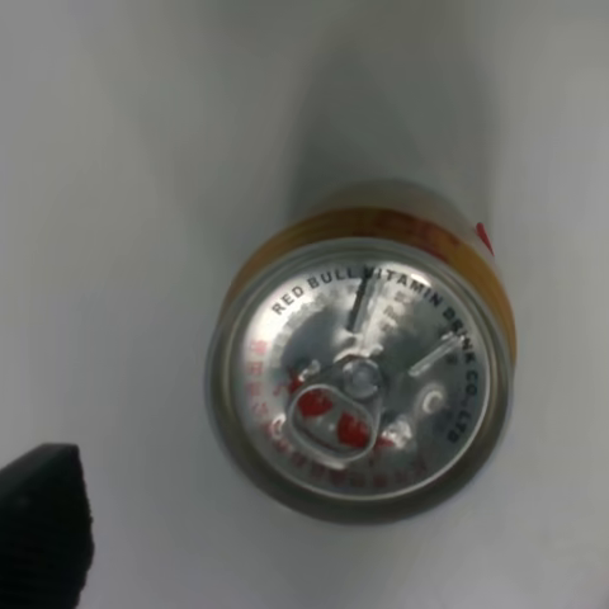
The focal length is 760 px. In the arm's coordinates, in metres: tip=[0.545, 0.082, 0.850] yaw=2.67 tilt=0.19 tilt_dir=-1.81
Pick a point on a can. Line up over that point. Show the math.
Can: pixel (360, 367)
Where the gripper would land: (420, 434)
Gap right in the picture ≈ -0.012 m
Gap up in the picture ≈ 0.014 m
Picture right, in the arm's axes = (cos(yaw), sin(yaw)) = (cos(2.67), sin(2.67)) = (-0.891, 0.454)
Picture up, in the arm's axes = (-sin(yaw), cos(yaw)) = (-0.454, -0.891)
Move = gap right × picture right + gap up × picture up = -0.012 × (-0.891, 0.454) + 0.014 × (-0.454, -0.891) = (0.004, -0.018) m
Target = tip + move = (0.545, 0.082) + (0.004, -0.018) = (0.549, 0.064) m
Distance to move = √(0.004² + (-0.018)²) = 0.018 m
Lined up before the move (within 0.02 m)? 0.018 < 0.02, so yes
